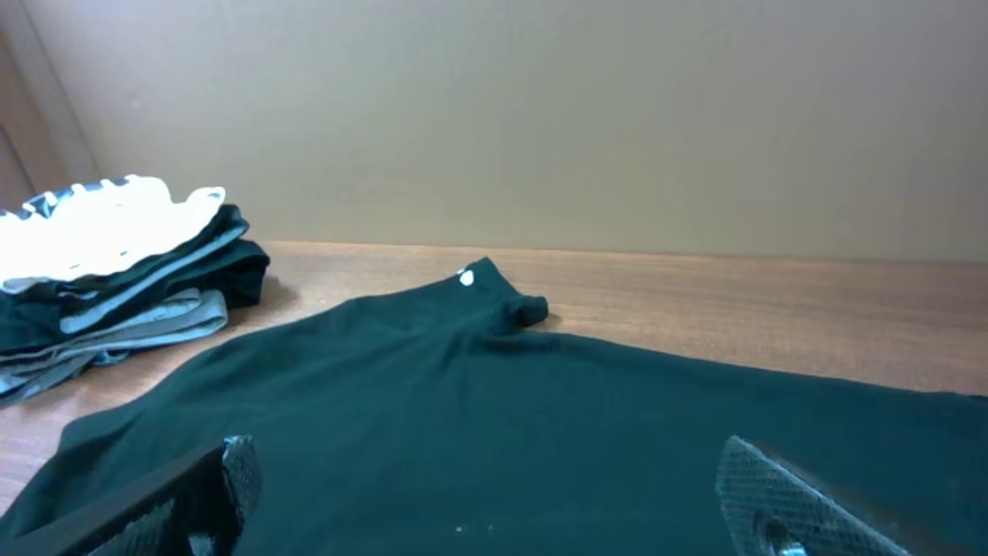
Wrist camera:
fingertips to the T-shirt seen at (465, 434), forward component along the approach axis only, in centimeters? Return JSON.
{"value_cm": 21.1}
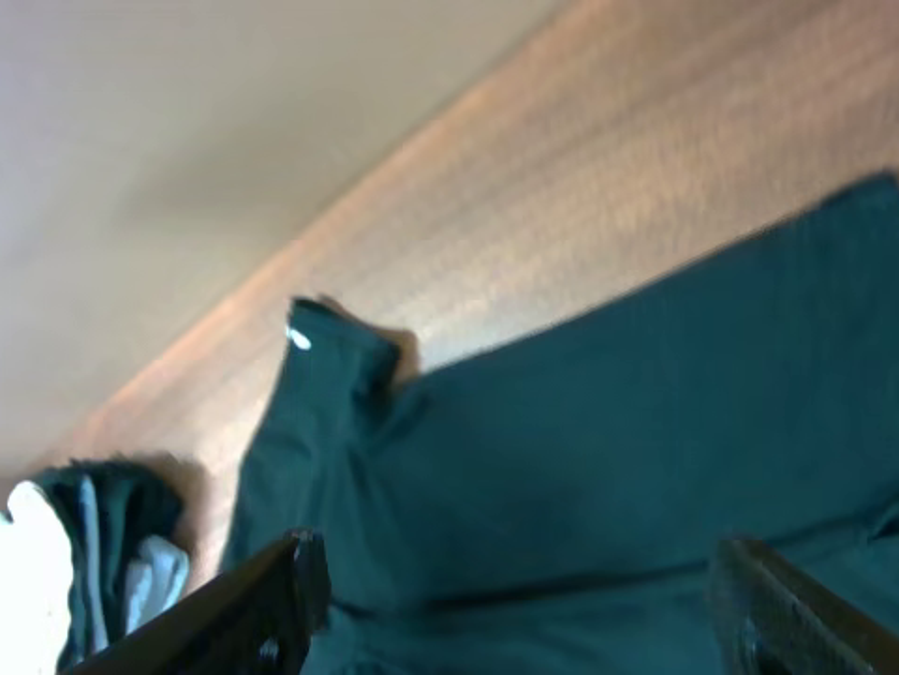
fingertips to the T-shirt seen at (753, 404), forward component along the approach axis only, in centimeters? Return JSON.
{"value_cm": 20.9}
